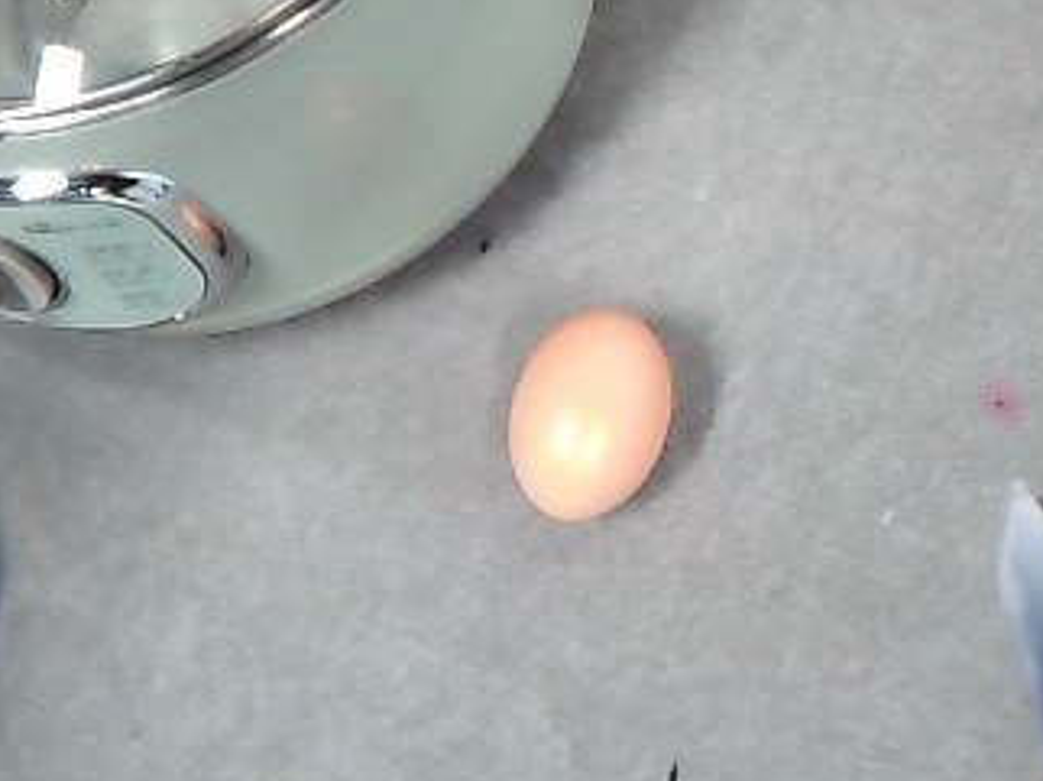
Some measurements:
- width of the egg: 4 centimetres.
